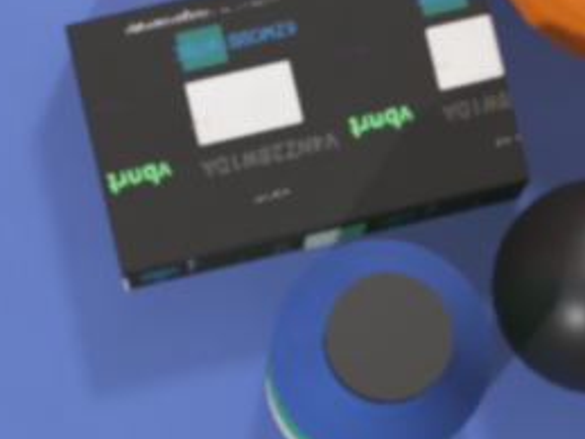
Prompt: I'm wondering how far the box at (297, 112) is from the bottle at (376, 360). Answer in inches. Digits only.
Response: 4

Prompt: Estimate the camera's range to the bottle at (376, 360). Answer in inches. Digits only.
Response: 29

Prompt: Distance of the box at (297, 112) from the lens (inches)? Digits only.
Response: 33

Prompt: Less than 20 in from the camera: is that where the spot at pixel (263, 191) is? Reply YES or NO.
Response: NO.

